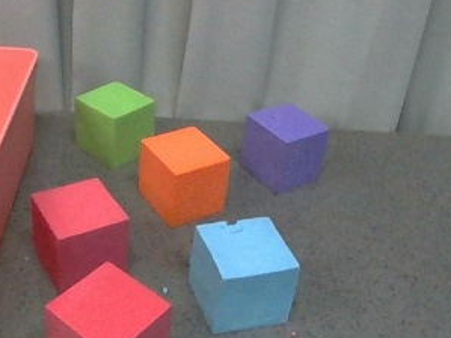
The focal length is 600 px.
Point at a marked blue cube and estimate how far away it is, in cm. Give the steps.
Position in the image: (245, 272)
Edge pixels: (238, 223), (251, 327)
Span in pixels = sqrt((251 - 238)**2 + (327 - 223)**2) = 105 px
True span ~ 7.8 cm
Depth = focal length * true span / span in pixels = 600 * 7.8 / 105 = 44.6 cm
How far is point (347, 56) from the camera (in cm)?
66.4
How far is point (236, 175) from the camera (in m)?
0.629
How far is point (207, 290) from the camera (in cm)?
44.8
